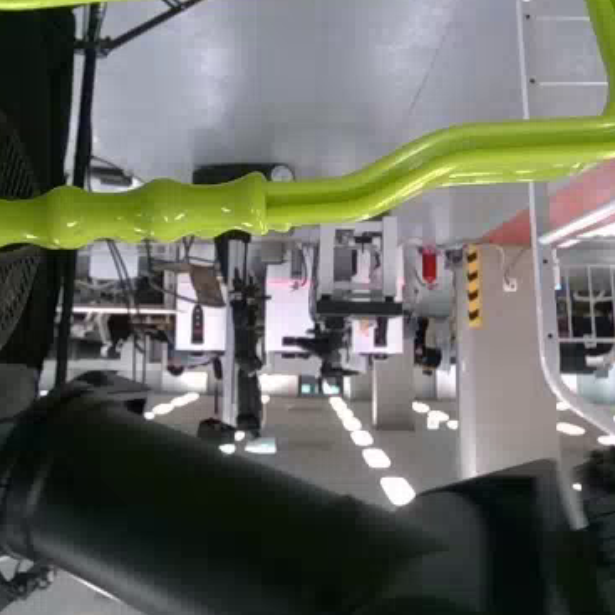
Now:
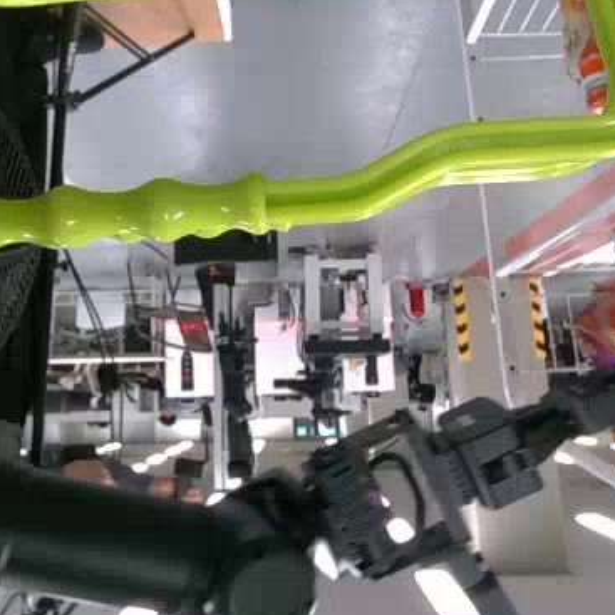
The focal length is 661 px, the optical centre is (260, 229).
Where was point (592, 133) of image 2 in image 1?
moved
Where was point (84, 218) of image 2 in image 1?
moved
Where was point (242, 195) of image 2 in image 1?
moved
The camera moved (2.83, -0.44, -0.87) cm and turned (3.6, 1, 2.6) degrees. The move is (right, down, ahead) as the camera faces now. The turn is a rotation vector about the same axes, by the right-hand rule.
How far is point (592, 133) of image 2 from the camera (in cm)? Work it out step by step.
Same point in image 1: it moved, so can't triangulate
Depth by eye: about 15.7 cm
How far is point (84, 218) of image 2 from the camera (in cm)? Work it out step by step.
Same point in image 1: it moved, so can't triangulate
Depth by eye: about 15.4 cm
